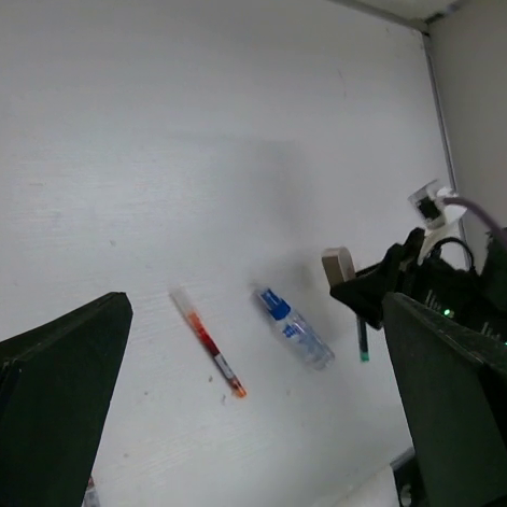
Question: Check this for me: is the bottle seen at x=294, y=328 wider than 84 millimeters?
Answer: no

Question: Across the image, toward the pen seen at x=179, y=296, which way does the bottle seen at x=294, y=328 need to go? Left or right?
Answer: left

